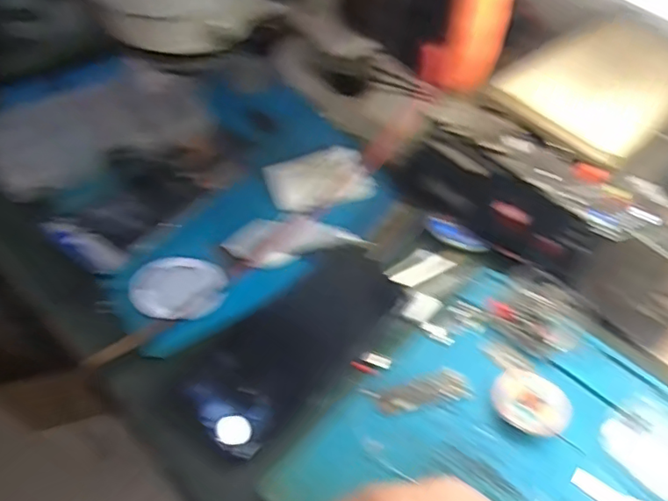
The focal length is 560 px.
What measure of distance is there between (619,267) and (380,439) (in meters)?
0.222

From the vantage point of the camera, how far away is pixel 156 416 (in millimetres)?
411

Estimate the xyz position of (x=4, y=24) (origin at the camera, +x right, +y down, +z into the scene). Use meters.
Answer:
(-0.355, -0.242, 0.689)

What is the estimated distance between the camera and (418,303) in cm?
42.2

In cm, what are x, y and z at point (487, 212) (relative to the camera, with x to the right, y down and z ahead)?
(12.3, -2.9, 43.9)

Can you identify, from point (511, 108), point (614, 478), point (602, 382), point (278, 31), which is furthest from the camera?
point (278, 31)

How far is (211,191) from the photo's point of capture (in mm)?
497

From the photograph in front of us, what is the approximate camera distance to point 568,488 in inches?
13.11

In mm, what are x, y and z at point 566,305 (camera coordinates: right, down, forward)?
(179, 43, 412)

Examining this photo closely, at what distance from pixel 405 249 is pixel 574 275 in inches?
5.26

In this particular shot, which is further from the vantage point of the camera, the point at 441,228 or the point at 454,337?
the point at 441,228

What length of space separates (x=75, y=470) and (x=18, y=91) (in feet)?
2.396

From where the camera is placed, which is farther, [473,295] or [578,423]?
[473,295]

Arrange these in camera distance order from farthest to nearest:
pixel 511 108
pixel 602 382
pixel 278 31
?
pixel 278 31 → pixel 511 108 → pixel 602 382

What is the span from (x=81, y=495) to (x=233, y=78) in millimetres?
838

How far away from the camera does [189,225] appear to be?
19.01 inches

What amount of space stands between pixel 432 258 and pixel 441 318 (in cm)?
5.8

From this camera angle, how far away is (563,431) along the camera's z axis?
349mm

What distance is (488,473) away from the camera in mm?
338

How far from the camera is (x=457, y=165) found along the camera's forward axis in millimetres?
442

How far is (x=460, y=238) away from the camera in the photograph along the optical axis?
45.5 centimetres

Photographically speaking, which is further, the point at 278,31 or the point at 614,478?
the point at 278,31

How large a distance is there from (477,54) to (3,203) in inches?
15.30
